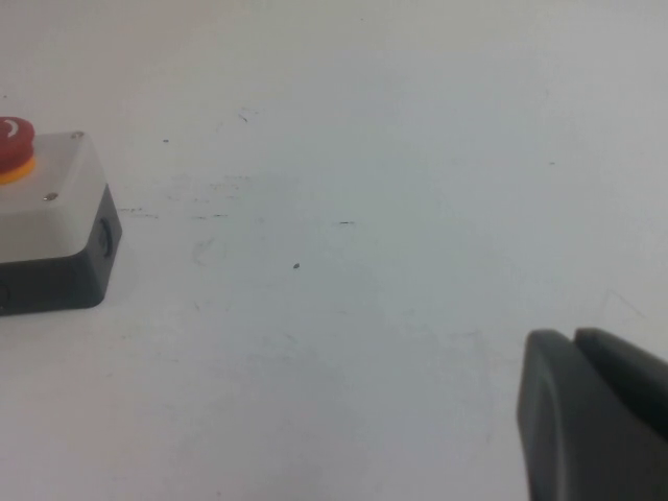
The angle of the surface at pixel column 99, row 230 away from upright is 4°.
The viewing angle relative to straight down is 51°.
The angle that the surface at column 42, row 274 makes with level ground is 90°.
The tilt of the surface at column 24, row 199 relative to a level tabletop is 10°.
